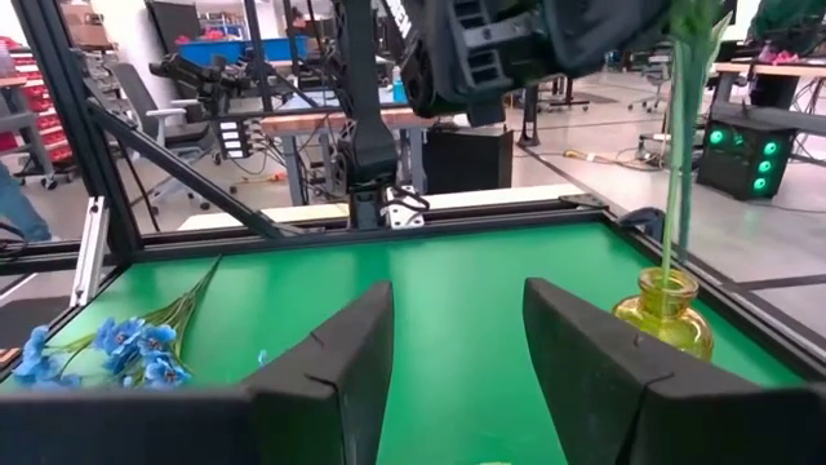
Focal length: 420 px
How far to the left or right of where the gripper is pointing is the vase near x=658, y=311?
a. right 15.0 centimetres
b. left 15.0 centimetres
a
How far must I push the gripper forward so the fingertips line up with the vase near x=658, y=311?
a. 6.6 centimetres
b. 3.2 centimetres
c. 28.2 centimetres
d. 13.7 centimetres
d
